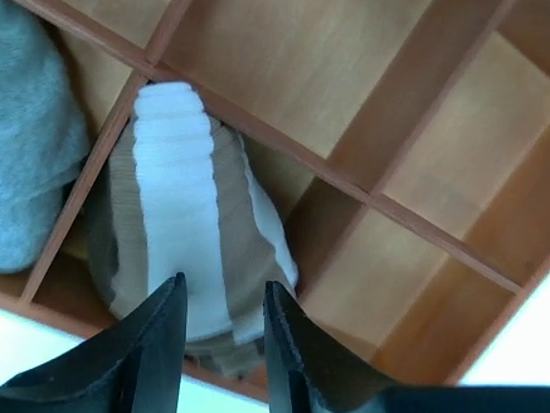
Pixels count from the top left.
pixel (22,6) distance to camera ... 13.8 centimetres
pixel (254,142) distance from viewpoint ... 20.1 centimetres
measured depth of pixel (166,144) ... 14.6 centimetres
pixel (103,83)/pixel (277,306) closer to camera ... pixel (277,306)
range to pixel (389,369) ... 24.1 centimetres
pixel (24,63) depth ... 14.0 centimetres
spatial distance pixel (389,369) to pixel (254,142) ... 13.0 centimetres
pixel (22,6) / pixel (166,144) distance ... 5.6 centimetres
